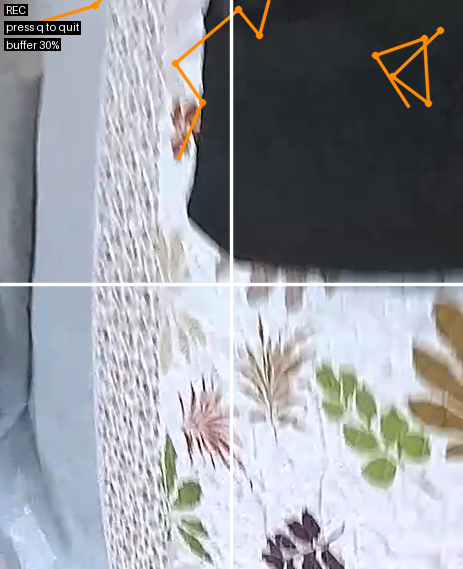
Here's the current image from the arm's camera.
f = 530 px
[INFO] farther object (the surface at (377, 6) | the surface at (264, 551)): surface at (264, 551)
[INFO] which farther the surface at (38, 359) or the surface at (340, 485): surface at (38, 359)
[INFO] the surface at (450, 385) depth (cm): 26.1
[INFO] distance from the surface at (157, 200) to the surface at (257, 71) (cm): 30.5
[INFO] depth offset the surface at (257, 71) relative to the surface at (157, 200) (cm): -29.0
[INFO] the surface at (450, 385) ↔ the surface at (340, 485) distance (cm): 11.6
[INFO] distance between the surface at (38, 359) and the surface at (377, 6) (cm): 81.9
